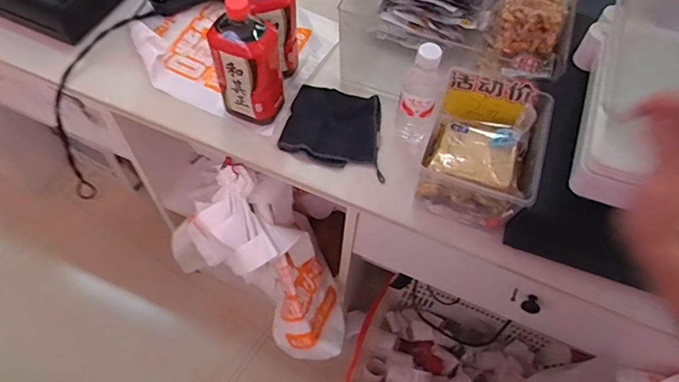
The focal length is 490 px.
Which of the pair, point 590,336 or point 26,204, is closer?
point 590,336

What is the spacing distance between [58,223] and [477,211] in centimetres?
127.4

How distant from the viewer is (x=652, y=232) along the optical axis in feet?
1.22

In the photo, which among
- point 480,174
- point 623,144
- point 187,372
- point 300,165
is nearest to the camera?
point 623,144

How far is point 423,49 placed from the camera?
63.9cm

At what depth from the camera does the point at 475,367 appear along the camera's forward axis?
1196 millimetres

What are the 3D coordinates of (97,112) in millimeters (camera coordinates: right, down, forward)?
(-416, -135, 844)

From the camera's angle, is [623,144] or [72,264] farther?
[72,264]

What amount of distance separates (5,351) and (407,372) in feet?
3.41

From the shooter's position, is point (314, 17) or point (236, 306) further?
point (236, 306)

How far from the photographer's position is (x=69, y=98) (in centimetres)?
83.4

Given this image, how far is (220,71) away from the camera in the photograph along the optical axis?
68.5 cm

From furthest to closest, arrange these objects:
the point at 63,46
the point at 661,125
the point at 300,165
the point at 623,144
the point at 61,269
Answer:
the point at 61,269, the point at 63,46, the point at 300,165, the point at 623,144, the point at 661,125

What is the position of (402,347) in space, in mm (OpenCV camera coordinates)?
(154, 385, 1208)

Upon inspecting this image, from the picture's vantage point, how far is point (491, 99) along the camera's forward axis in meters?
0.72

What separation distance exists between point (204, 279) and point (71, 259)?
47.5 cm

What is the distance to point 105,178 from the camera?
140.1 cm

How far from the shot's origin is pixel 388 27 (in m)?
0.84

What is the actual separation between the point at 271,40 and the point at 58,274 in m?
1.12

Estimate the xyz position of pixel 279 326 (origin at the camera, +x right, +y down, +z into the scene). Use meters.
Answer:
(-0.112, 0.253, 0.915)

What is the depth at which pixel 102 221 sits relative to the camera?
146.0 cm

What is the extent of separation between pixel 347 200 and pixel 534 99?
300mm

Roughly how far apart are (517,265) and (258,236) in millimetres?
398
